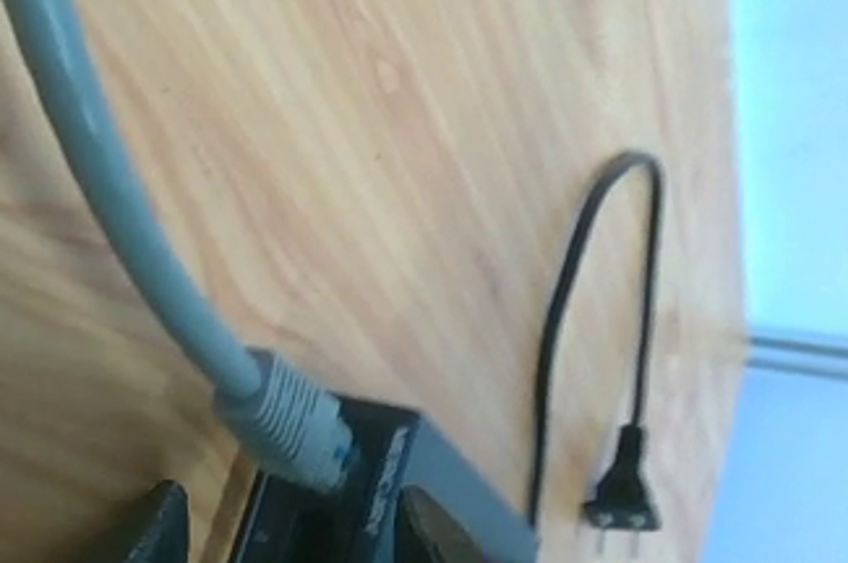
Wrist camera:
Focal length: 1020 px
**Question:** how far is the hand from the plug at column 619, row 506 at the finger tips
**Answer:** approx 10.8 inches

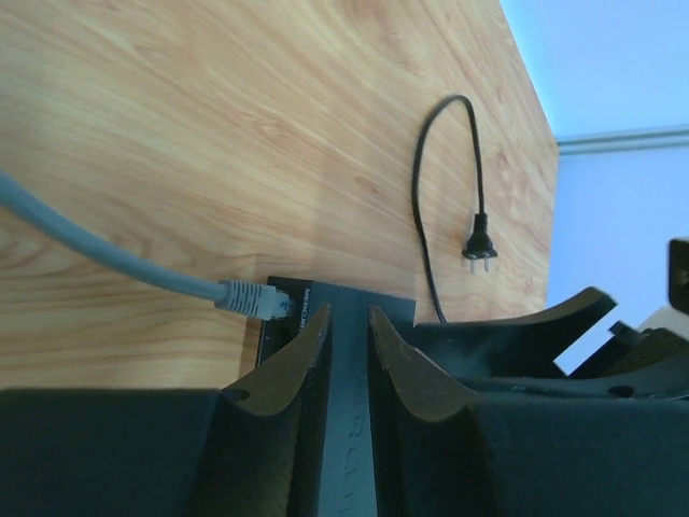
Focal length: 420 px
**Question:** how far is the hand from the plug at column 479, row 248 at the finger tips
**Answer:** approx 10.1 inches

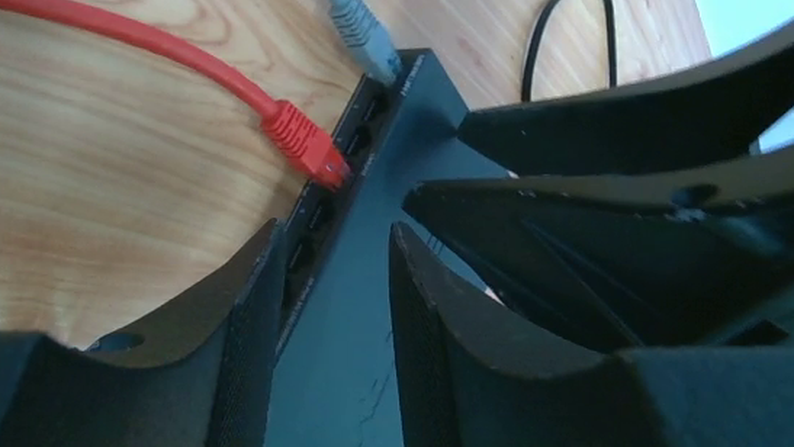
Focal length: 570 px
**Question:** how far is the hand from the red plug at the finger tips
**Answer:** approx 1.4 inches

